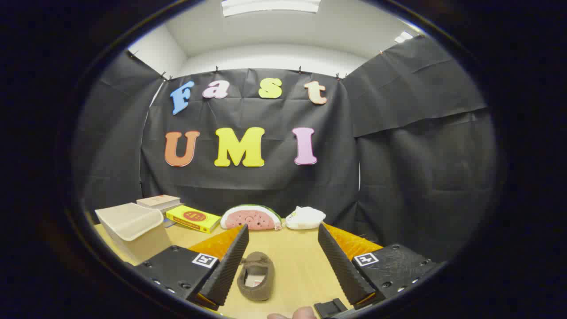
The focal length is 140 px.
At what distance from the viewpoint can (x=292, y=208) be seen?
3.145 feet

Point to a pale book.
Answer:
[158, 201]

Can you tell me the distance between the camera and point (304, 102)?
1052 millimetres

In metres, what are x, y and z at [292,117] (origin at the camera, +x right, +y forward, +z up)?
(0.036, 1.035, 0.383)

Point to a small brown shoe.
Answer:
(256, 275)

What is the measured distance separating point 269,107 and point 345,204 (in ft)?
3.325

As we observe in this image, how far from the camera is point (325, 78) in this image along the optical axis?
1.091m

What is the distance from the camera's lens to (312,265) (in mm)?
330

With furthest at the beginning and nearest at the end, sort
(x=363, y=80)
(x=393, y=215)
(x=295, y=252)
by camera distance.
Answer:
(x=363, y=80)
(x=393, y=215)
(x=295, y=252)

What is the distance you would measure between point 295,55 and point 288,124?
96.7 cm

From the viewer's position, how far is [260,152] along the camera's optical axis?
0.975 m

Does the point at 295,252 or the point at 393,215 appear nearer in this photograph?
the point at 295,252

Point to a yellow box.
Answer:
(193, 218)

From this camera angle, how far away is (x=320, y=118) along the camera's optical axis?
104.2 cm

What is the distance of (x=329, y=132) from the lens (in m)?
1.054

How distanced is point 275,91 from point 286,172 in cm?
74.7

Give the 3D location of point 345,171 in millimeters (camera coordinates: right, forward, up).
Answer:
(430, 1008, -85)

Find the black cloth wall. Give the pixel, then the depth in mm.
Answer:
(248, 177), 935 mm

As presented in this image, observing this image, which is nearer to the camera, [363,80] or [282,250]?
[282,250]

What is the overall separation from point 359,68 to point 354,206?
4.292 feet

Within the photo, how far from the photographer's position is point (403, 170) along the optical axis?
0.612m

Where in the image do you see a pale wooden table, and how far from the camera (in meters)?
[301, 266], 0.329 meters

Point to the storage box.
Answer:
[133, 230]
